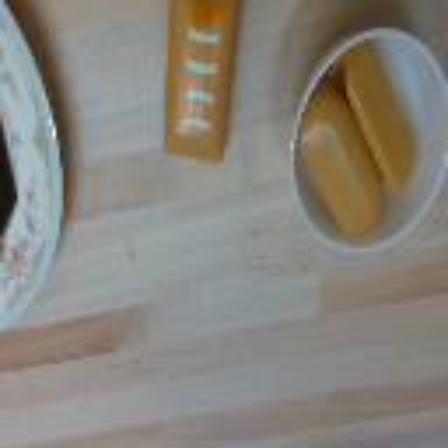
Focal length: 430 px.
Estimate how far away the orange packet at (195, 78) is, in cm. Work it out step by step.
Real size ≈ 4.6 cm
Endpoints: (166, 77), (232, 81)
Size in the image = sqrt((232 - 166)^2 + (81 - 77)^2) = 66 px
Depth = focal length * real size / size in the image = 430 * 4.6 / 66 = 30.0 cm
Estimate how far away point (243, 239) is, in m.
0.360
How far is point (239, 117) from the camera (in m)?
0.329
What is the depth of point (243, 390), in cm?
40.7
